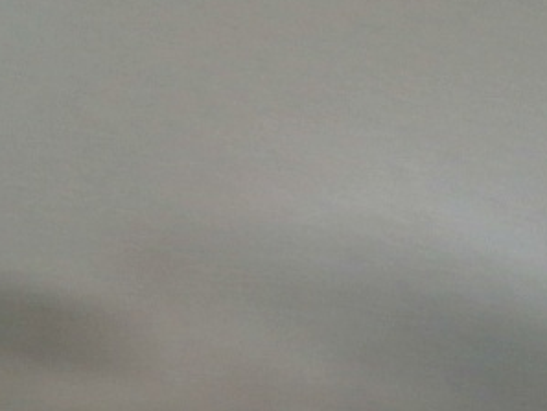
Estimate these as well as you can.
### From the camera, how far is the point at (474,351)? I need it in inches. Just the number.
11.7

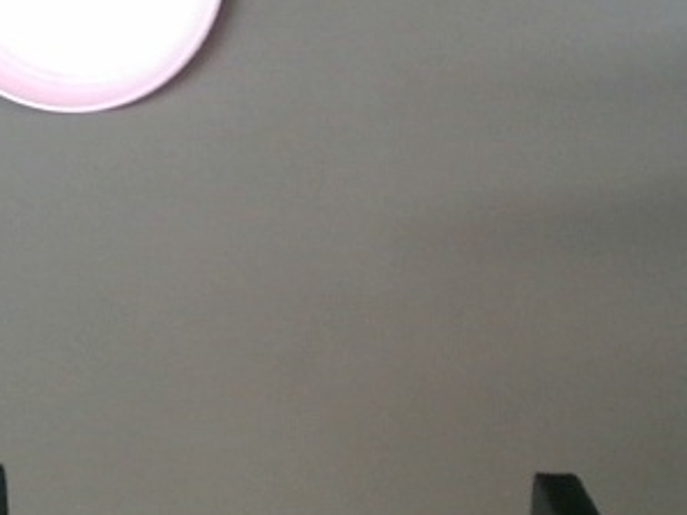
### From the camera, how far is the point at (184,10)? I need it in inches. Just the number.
21.6

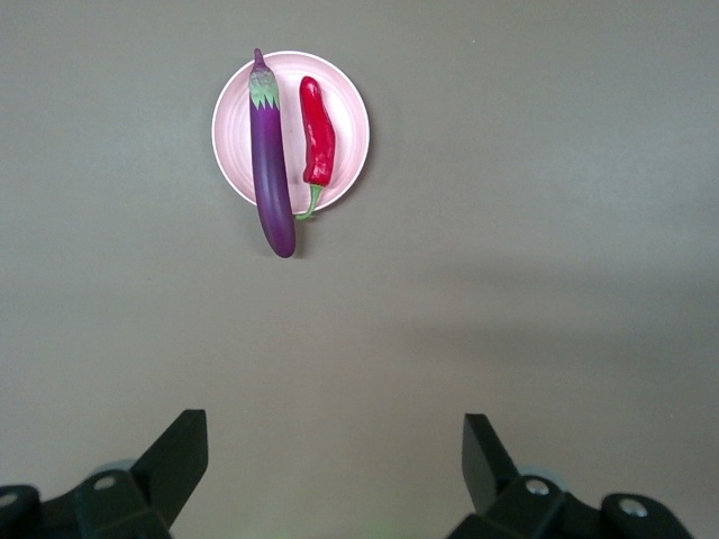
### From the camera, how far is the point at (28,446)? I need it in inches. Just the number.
25.4

